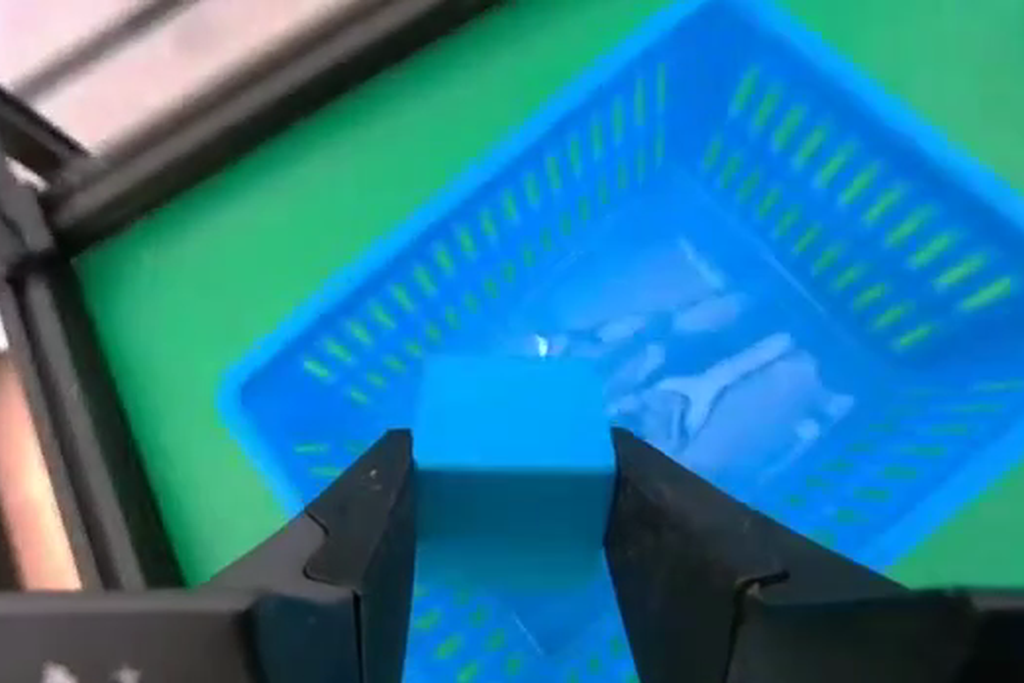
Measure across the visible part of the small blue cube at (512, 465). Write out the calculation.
Real size ~ 3.5 cm
Edge pixels: (512, 358), (512, 577)
Size in the image = 577 - 358 = 219 px
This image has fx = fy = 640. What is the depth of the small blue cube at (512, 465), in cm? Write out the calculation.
Depth = focal length * real size / size in the image = 640 * 3.5 / 219 = 10.2 cm
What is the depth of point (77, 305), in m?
0.24
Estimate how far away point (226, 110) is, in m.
0.23
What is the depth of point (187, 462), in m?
0.22
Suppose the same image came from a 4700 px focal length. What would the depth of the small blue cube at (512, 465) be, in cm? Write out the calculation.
Depth = focal length * real size / size in the image = 4700 * 3.5 / 219 = 75.1 cm
